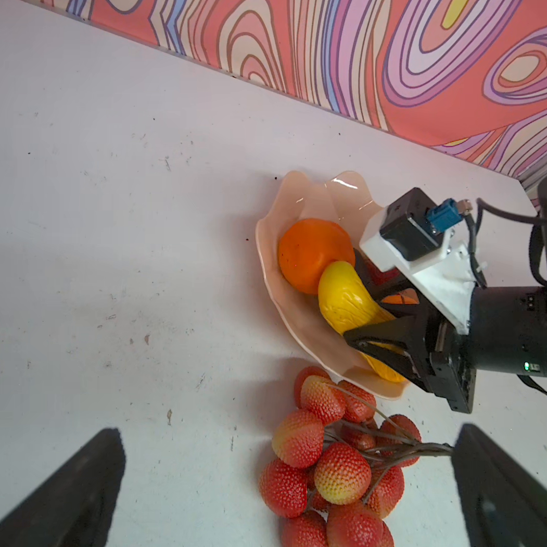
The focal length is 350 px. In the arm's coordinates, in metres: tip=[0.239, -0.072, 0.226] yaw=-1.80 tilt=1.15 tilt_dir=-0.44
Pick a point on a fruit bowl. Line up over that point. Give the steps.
Fruit bowl: pixel (320, 198)
Spot straight below the gripper: (153, 500)
Error right in the picture ≈ 0.131 m
Error up in the picture ≈ 0.286 m
Picture right, in the arm's axes = (cos(yaw), sin(yaw)) = (cos(-1.80), sin(-1.80)) = (-0.227, -0.974)
Picture up, in the arm's axes = (-sin(yaw), cos(yaw)) = (0.974, -0.227)
Move = error right × picture right + error up × picture up = 0.131 × (-0.227, -0.974) + 0.286 × (0.974, -0.227) = (0.249, -0.193) m
Target = tip + move = (0.239, -0.072) + (0.249, -0.193) = (0.488, -0.265) m
Distance to move = √(0.249² + (-0.193)²) = 0.315 m
Lined up before moving (within 0.02 m)? 0.315 ≥ 0.02, so no
